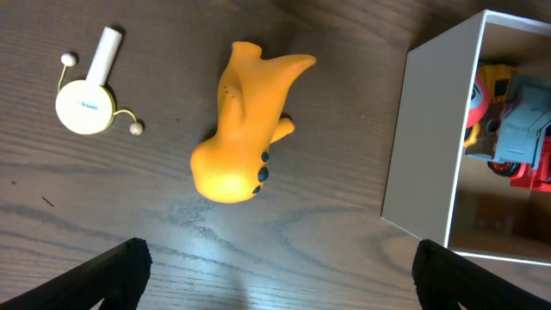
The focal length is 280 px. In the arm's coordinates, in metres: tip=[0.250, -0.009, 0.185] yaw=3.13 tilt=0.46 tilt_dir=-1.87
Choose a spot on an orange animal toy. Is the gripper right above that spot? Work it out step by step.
Orange animal toy: pixel (241, 129)
Spot straight below the gripper: (253, 193)
Offset right in the image ≈ -0.011 m
Offset up in the image ≈ 0.052 m
Image right, in the arm's axes = (cos(yaw), sin(yaw)) = (cos(3.13), sin(3.13)) = (-1.000, 0.012)
Image up, in the arm's axes = (-sin(yaw), cos(yaw)) = (-0.012, -1.000)
Move = offset right · image right + offset up · image up = -0.011 · (-1.000, 0.012) + 0.052 · (-0.012, -1.000) = (0.010, -0.052) m
Goal = tip + move = (0.250, -0.009) + (0.010, -0.052) = (0.260, -0.061) m
Length of the move = √(0.010² + (-0.052)²) = 0.053 m
Lined up (within 0.02 m)? 0.053 ≥ 0.02, so no
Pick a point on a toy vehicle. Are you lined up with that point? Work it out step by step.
Toy vehicle: pixel (509, 112)
Spot straight below the gripper: (253, 193)
Offset right in the image ≈ 0.226 m
Offset up in the image ≈ 0.072 m
Image right, in the arm's axes = (cos(yaw), sin(yaw)) = (cos(3.13), sin(3.13)) = (-1.000, 0.012)
Image up, in the arm's axes = (-sin(yaw), cos(yaw)) = (-0.012, -1.000)
Move = offset right · image right + offset up · image up = 0.226 · (-1.000, 0.012) + 0.072 · (-0.012, -1.000) = (-0.227, -0.069) m
Goal = tip + move = (0.250, -0.009) + (-0.227, -0.069) = (0.023, -0.078) m
Length of the move = √((-0.227)² + (-0.069)²) = 0.237 m
Lined up (within 0.02 m)? 0.237 ≥ 0.02, so no
